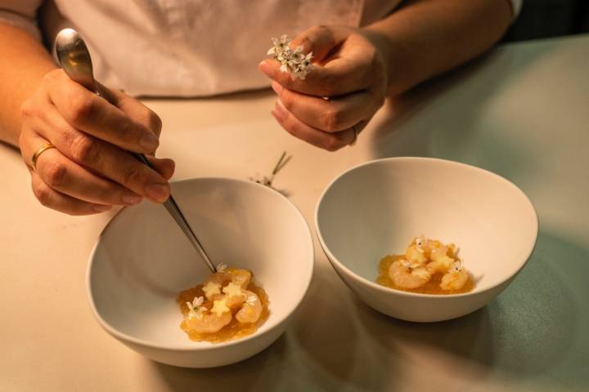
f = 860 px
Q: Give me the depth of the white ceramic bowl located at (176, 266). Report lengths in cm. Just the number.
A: 61.8
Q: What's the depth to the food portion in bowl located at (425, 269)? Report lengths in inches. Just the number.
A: 23.3
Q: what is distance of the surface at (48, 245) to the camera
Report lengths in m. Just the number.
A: 0.636
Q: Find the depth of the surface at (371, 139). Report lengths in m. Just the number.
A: 0.736
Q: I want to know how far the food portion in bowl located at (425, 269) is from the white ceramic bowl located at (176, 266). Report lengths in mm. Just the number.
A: 177
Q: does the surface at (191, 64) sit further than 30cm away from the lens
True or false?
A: true
